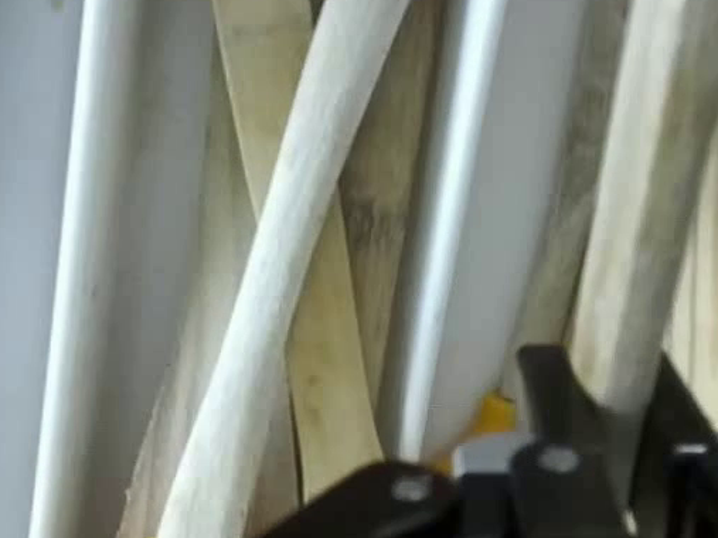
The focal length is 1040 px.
How far does point [271, 17] lie from the point of view of this shot?
1. 16.6 cm
2. 41.0 cm
3. 26.1 cm
3. 26.1 cm

How far does point [85, 535] lie from the point of view of this shot?
1. 20.7 cm
2. 29.7 cm
2. 29.7 cm

How far does point [441, 24] lie from the point of view of this shot?
1. 27.7 cm
2. 53.6 cm
1. 27.7 cm

How far does point [316, 382] lie from the point of view of this shot?
1. 18.8 cm
2. 26.6 cm
3. 37.7 cm
4. 53.4 cm
2. 26.6 cm

How far does point [332, 10] lie from the point of view of this shot?
1. 25.9 cm
2. 54.8 cm
1. 25.9 cm

How far does point [323, 344] lie from the point of view of this shot?
1. 26.6 cm
2. 18.6 cm
1. 26.6 cm

